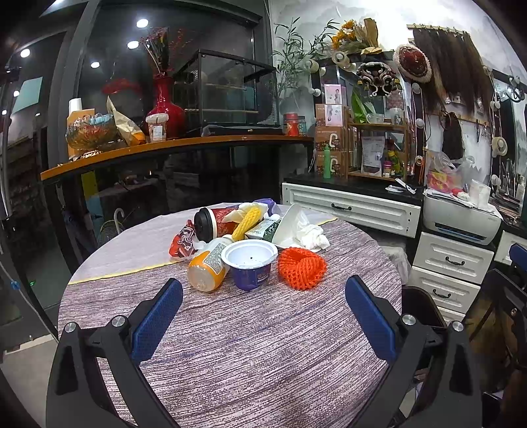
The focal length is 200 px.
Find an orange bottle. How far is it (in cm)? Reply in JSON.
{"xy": [208, 268], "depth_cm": 29.8}
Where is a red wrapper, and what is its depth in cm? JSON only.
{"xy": [181, 244], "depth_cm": 39.7}
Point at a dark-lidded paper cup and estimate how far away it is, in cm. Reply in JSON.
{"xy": [211, 224], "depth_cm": 43.7}
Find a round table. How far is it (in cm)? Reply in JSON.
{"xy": [247, 346], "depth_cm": 21.8}
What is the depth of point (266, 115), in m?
1.418
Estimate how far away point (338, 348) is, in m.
0.202
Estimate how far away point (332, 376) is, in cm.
16.5
